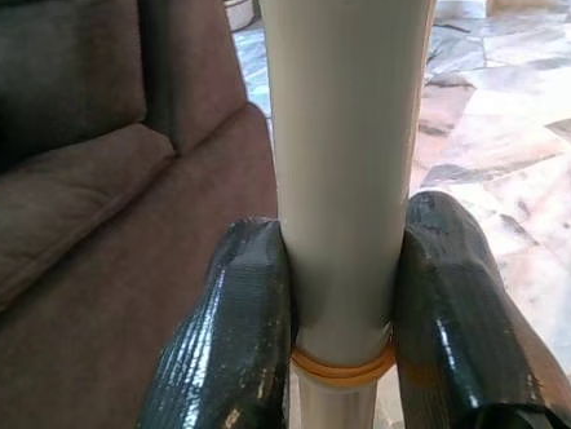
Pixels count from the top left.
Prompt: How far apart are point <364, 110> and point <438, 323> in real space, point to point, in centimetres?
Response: approx. 2.8 centimetres

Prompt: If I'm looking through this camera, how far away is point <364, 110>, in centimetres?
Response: approx. 6.7 centimetres

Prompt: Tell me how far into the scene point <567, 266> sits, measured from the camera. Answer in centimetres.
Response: approx. 102.0 centimetres

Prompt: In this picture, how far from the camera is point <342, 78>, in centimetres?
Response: approx. 6.5 centimetres

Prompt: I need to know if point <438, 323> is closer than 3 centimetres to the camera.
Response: nope

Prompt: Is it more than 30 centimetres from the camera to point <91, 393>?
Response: yep

